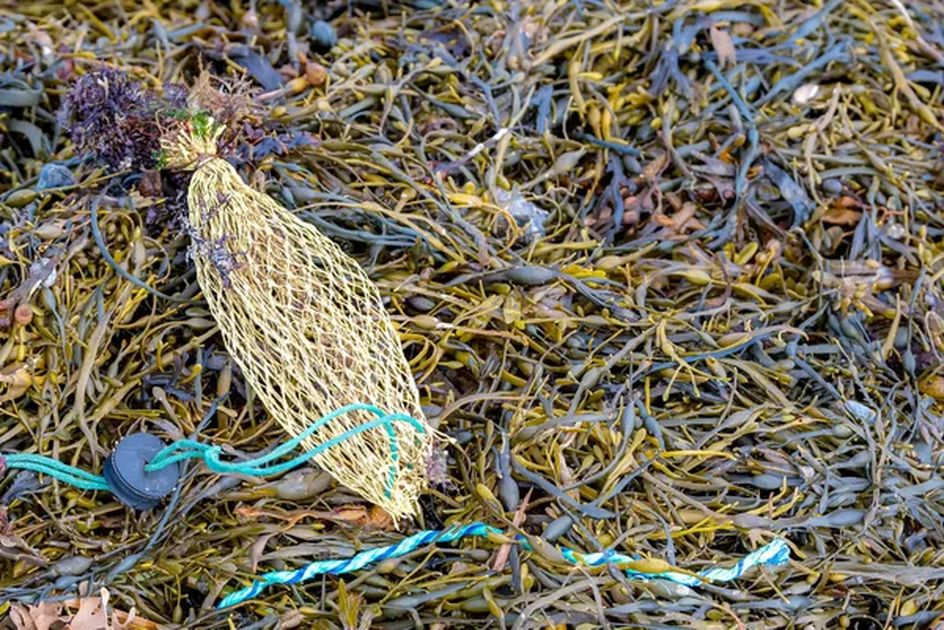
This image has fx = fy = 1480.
range to the yellow mesh bait bag @ (304, 326):
99 cm
gripper opening for the yellow mesh bait bag @ (304, 326):
10 cm
the black rubber cap width:
5 cm
true length of the yellow mesh bait bag @ (304, 326):
30 cm
the teal twisted rope @ (477, 528) depth value:
99 cm
